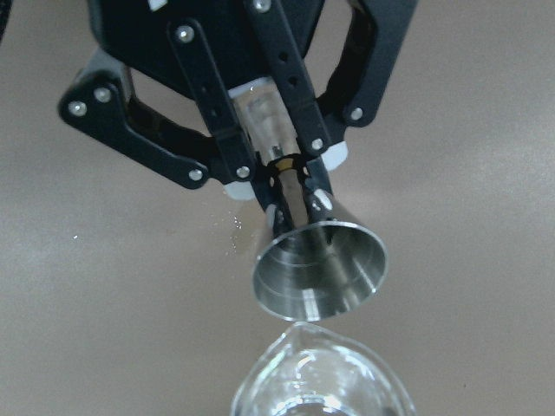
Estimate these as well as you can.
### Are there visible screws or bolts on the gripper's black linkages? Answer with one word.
Yes

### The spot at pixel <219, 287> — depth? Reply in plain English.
The estimated depth of the spot at pixel <219, 287> from the camera is 33.8 cm.

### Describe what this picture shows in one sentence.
A black robotic gripper holds a shiny metal cone-shaped cup, like a jigger, above a plain greyish-brown surface, with a clear spouted container partly visible at the bottom.

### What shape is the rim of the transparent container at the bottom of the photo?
Round with a pointed spout

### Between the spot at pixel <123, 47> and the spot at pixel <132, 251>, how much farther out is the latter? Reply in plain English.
Along the optical axis, the spot at pixel <132, 251> lies beyond the spot at pixel <123, 47> by 21.2 cm.

